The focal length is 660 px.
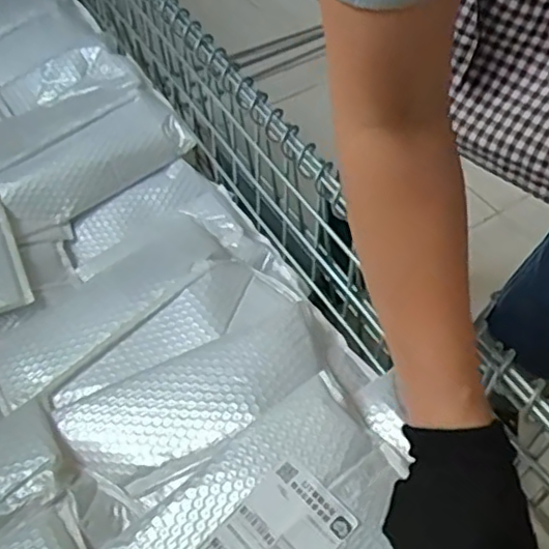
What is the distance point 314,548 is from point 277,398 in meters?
0.128

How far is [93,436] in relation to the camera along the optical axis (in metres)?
0.577

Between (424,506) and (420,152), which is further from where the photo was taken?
(424,506)

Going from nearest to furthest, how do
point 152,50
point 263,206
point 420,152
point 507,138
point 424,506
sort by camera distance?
point 420,152 → point 424,506 → point 507,138 → point 263,206 → point 152,50

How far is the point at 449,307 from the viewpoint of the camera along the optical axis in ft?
1.316

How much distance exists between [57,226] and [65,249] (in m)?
0.031

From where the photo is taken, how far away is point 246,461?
0.526 m

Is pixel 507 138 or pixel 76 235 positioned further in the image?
pixel 76 235

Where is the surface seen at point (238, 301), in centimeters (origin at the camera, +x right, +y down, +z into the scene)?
(-3.6, 2.8, 66.2)

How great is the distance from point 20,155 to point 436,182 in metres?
0.579

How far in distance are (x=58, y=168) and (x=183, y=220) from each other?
16.9cm

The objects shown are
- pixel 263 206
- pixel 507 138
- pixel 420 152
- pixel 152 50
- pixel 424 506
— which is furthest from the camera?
pixel 152 50

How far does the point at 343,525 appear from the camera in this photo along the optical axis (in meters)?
0.490

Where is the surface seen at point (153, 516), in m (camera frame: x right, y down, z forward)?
(-0.095, 0.191, 0.517)

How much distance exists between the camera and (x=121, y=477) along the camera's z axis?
56.1 cm

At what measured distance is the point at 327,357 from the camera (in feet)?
2.044

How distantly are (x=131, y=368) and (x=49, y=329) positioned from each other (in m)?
0.124

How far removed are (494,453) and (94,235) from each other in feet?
1.745

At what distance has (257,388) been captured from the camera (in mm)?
571

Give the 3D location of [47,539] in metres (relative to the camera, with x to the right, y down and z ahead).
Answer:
(-0.177, 0.207, 0.510)

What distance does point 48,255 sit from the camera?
765mm

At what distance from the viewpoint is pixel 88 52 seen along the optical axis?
2.895ft

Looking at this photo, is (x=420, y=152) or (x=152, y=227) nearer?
(x=420, y=152)
